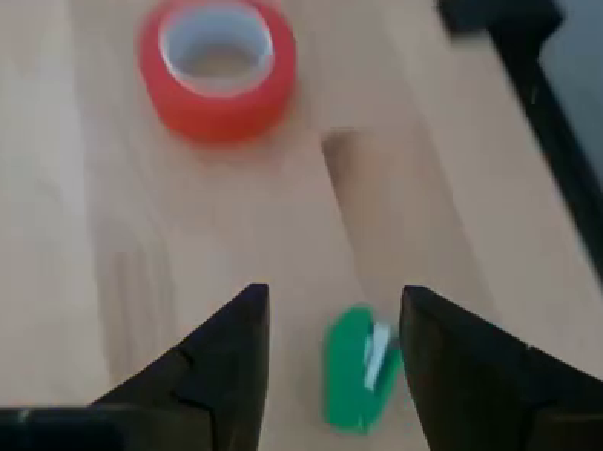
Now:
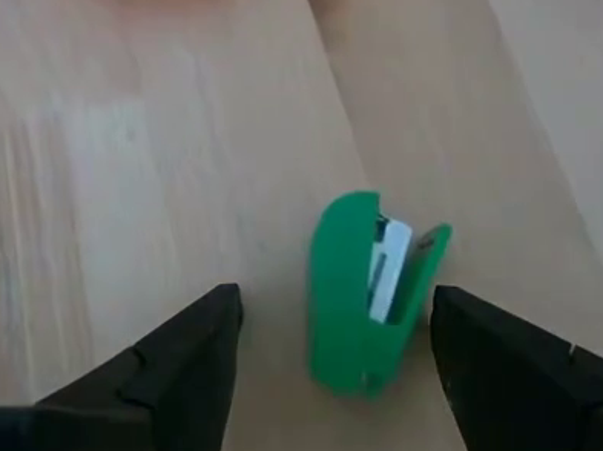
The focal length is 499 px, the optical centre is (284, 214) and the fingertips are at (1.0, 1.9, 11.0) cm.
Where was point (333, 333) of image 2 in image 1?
[340, 393]
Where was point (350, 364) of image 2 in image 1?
[351, 411]
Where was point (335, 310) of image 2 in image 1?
[341, 378]
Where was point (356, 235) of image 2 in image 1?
[356, 331]
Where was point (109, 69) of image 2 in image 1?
[195, 211]
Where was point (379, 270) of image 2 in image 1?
[370, 354]
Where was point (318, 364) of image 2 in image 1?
[329, 413]
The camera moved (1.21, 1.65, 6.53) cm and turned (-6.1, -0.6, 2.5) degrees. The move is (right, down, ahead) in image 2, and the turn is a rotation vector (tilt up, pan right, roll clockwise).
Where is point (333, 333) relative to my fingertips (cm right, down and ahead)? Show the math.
Same point in image 1: (340, 393)
Lens distortion: small
Without the rotation = (340, 393) rotated by (6.1, 0.6, -2.5) degrees = (350, 333)
Disparity in x = 350 - 333 = 17 px
Pixels from centre = 350 - 284 = 66 px
Depth = (focal length × move right - pixels from centre × move ahead) / disparity = (499 × 1.21 - 66 × 6.53) / 17 = (603.79 - 430.98) / 17 = 172.81 / 17 = 10.2 cm
Right of the camera = (x - centre x) × depth / focal length = (333 - 284) × 10.2 / 499 = 1.0 cm
Down from the camera = (y - centre y) × depth / focal length = (333 - 214) × 10.2 / 499 = 2.4 cm
Offset = (right, down, depth) - fingertips = (1.0, 2.4, 10.2) - (1.0, 1.9, 11.0) = (0.0, 0.5, -0.8) cm
If I closed now, would that point be between the fingertips? yes
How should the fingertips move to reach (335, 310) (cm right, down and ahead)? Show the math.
Same point in image 1: (341, 378)
Lens distortion: small, but the point shifts too little to triangulate reliably
Depth by eye ≈ 9.5 cm
Right of the camera = (x - centre x) × depth / focal length = (335 - 284) × 9.5 / 499 = 1.0 cm
Down from the camera = (y - centre y) × depth / focal length = (310 - 214) × 9.5 / 499 = 1.8 cm
Offset = (right, down, depth) - fingertips = (1.0, 1.8, 9.5) - (1.0, 1.9, 11.0) = (0.0, -0.1, -1.5) cm
If I closed now, would that point be between the fingertips? yes
